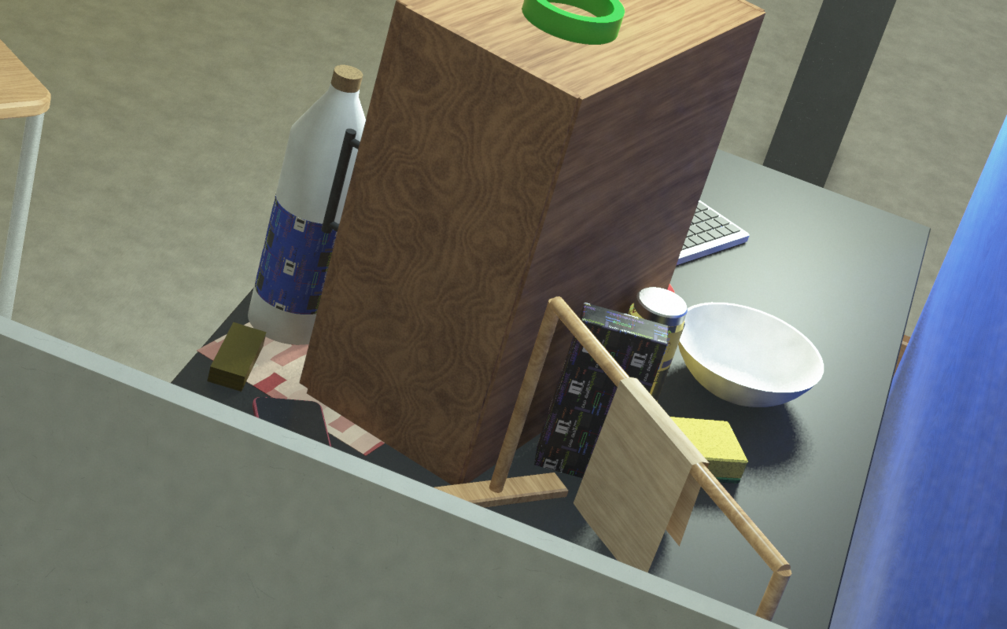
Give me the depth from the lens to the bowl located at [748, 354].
Around 2.47 m
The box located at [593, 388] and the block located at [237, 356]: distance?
Around 0.37 m
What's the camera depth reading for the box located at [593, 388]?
Around 2.14 m
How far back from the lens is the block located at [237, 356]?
Around 2.18 m
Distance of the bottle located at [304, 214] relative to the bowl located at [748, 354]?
Around 0.60 m
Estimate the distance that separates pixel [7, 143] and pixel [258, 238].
Around 0.54 m
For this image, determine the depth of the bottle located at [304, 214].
Around 2.18 m
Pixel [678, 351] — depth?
Around 2.46 m
